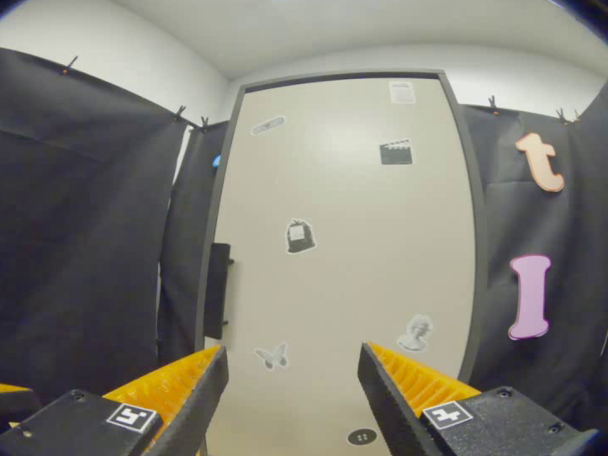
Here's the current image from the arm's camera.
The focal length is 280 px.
sensor-to-handle located at (x=217, y=289) distance - 34.7 cm.
sensor-to-door located at (x=343, y=271) distance - 32.5 cm.
sensor-to-spot at pixel (x=230, y=80) distance - 214.5 cm.
